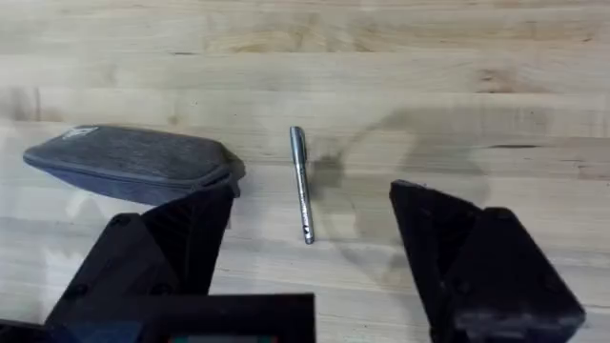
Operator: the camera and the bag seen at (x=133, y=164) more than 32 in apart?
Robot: no
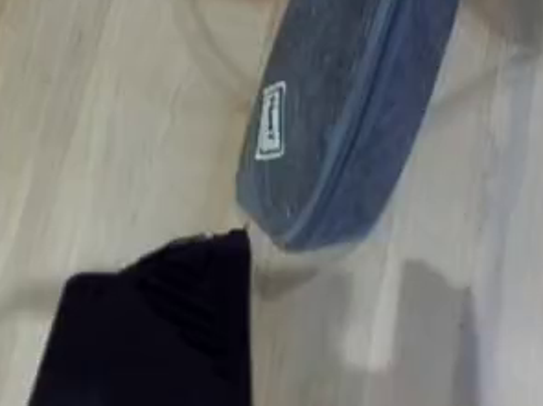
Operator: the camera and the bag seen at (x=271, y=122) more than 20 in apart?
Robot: no
